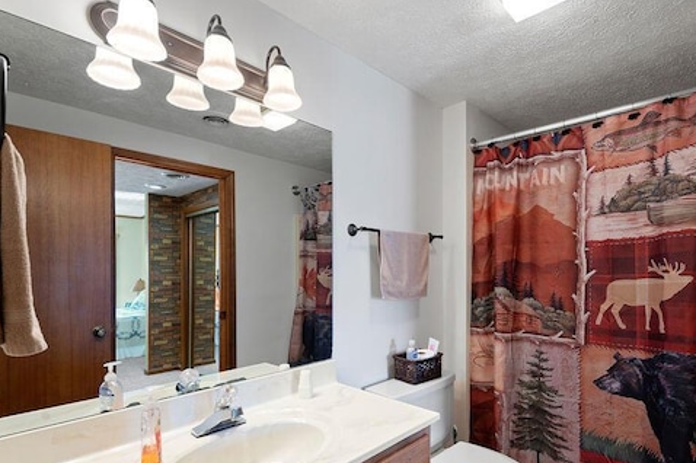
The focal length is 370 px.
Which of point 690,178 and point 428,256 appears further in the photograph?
point 428,256

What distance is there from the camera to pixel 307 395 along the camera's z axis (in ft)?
4.60

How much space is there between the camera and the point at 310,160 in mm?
1625

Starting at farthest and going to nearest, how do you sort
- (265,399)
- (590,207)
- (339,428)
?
1. (590,207)
2. (265,399)
3. (339,428)

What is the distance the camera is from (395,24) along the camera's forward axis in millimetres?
1574

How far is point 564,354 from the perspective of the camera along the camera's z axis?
173 centimetres

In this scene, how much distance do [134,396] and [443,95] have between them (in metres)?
2.01

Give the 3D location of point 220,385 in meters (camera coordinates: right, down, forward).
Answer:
(-0.43, 0.53, 1.29)

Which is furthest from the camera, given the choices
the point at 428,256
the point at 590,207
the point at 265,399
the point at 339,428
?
the point at 428,256

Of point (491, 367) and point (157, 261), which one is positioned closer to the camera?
point (157, 261)

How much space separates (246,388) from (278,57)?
120cm

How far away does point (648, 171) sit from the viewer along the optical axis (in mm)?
1555

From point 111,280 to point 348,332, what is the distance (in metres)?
0.94

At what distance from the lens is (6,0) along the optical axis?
1.04m

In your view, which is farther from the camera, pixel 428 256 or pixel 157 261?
pixel 428 256

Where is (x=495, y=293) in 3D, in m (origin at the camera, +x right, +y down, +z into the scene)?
(0.84, 0.35, 1.98)

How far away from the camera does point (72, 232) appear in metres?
1.11

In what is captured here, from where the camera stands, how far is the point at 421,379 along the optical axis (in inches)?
70.8

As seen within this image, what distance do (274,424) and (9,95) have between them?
3.75 ft

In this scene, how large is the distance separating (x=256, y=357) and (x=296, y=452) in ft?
1.27

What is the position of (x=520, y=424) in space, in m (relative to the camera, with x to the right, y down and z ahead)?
(0.94, 1.05, 1.84)

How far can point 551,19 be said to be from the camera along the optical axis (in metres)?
1.47

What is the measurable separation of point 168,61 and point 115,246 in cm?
59
